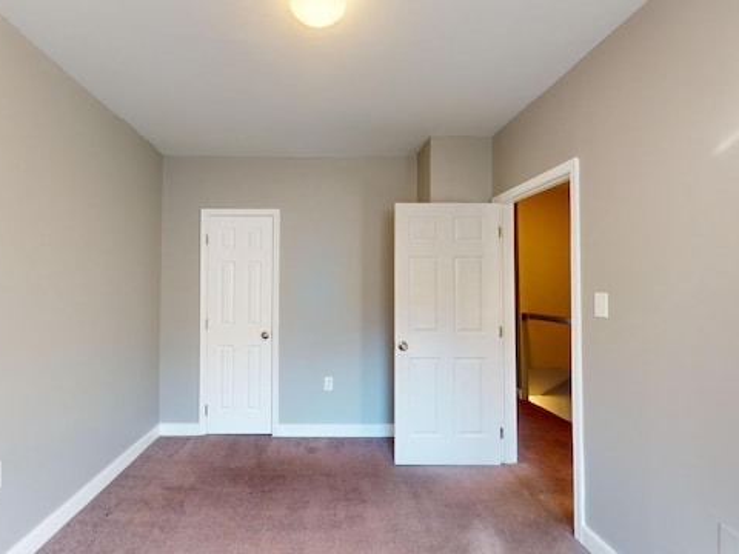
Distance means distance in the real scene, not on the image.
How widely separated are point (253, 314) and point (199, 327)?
493mm

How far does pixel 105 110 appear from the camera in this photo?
2.49m

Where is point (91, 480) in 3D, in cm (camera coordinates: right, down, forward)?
(-171, 126, 232)

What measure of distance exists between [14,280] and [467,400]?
9.43 ft

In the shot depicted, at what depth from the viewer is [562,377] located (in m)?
5.33

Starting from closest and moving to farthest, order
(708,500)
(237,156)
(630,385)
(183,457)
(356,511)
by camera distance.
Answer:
1. (708,500)
2. (630,385)
3. (356,511)
4. (183,457)
5. (237,156)

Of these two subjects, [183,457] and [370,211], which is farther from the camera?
[370,211]

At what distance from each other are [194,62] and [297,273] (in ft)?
6.30

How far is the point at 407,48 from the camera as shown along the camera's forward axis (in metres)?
2.05

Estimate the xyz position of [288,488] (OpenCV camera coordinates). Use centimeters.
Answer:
(-54, 137, 260)

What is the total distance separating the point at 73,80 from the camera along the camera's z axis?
212 cm

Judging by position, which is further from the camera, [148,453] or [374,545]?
[148,453]

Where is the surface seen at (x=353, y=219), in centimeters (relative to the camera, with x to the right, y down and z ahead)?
(-17, -52, 368)

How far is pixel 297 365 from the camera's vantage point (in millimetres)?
3581

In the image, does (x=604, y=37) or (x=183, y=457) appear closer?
(x=604, y=37)

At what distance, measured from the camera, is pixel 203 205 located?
138 inches

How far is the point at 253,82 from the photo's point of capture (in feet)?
7.48

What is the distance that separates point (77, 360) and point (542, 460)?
10.8ft

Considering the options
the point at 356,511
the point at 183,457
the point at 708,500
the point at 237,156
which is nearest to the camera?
the point at 708,500

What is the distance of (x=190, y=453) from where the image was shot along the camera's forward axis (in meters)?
3.07

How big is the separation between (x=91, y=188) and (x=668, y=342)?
3045 millimetres

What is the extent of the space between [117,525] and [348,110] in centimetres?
282

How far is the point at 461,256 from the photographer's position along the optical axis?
3.12 m
